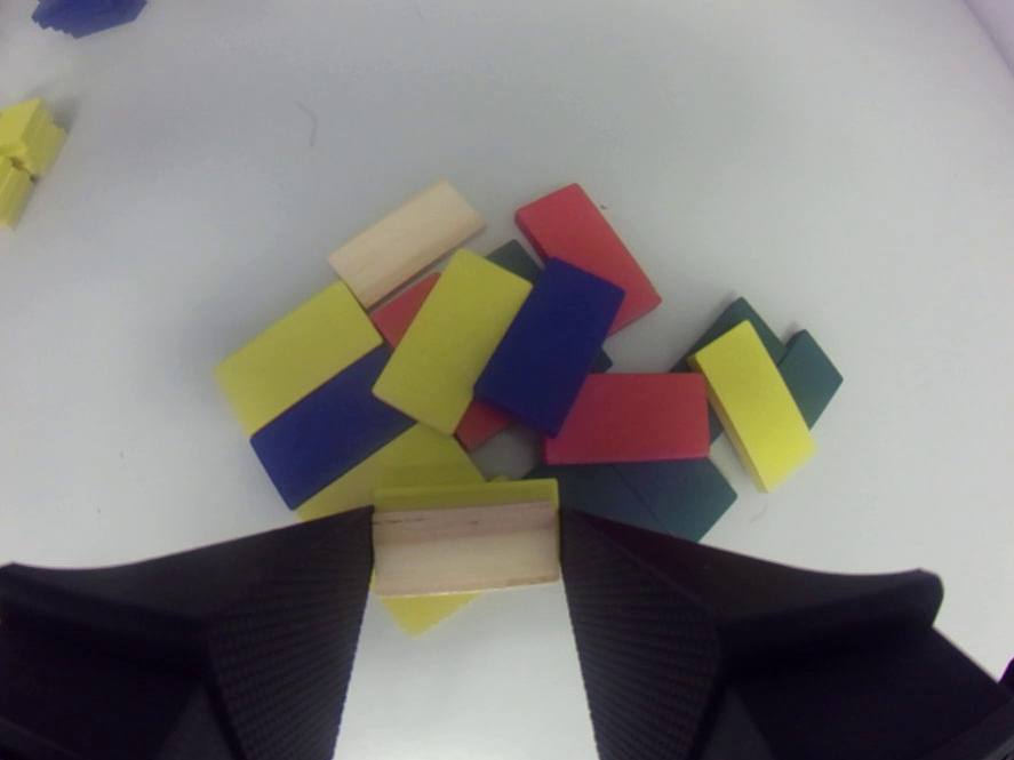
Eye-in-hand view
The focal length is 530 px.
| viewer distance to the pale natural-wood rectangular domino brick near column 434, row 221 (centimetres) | 13.6 |
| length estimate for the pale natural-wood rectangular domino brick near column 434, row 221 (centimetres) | 3.9 |
